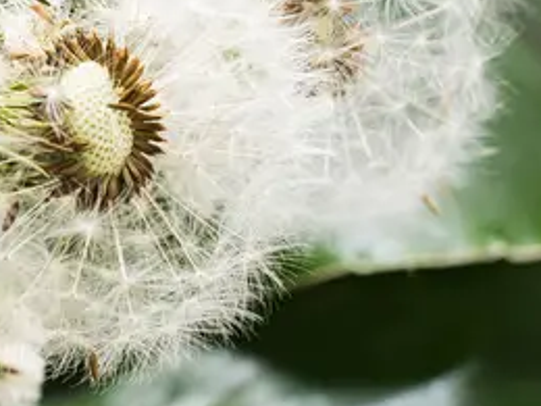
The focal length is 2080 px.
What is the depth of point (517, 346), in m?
0.270
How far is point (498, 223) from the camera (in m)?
0.262
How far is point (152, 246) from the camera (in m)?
0.203
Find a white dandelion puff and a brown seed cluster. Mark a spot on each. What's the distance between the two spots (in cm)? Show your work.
White dandelion puff: pixel (107, 144), depth ≈ 19.1 cm
Brown seed cluster: pixel (125, 103), depth ≈ 19.5 cm
Difference across the image ≈ 0.4 cm
Depth difference = 19.5 − 19.1 = 0.4 cm
Straight-line distance = √(difference across the image² + depth difference²) = √(0.4² + 0.4²) = 0.6 cm
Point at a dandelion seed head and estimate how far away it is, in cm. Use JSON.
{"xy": [373, 17], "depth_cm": 23.1}
